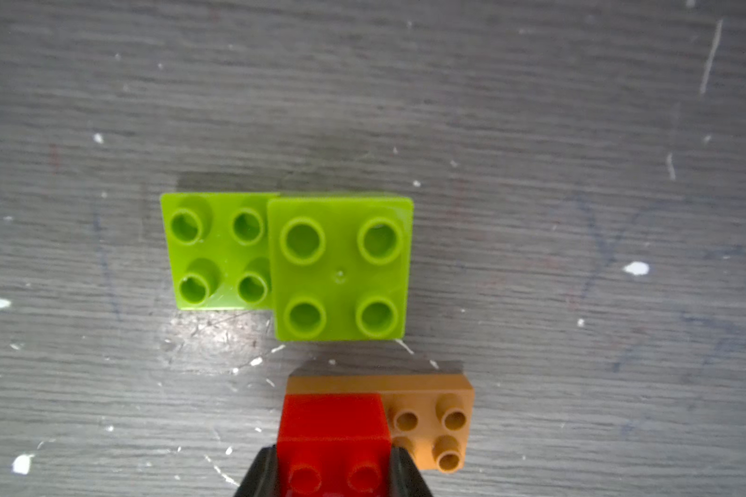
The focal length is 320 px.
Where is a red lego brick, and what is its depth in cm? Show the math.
Position in the image: (335, 430)
Edge pixels: (279, 467), (387, 465)
Size in the image = sqrt((387 - 279)^2 + (467 - 465)^2) = 108 px
Real size ≈ 2.9 cm
Depth = focal length * real size / size in the image = 320 * 2.9 / 108 = 8.6 cm
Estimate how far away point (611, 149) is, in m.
0.088
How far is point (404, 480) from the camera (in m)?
0.076
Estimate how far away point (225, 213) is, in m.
0.078
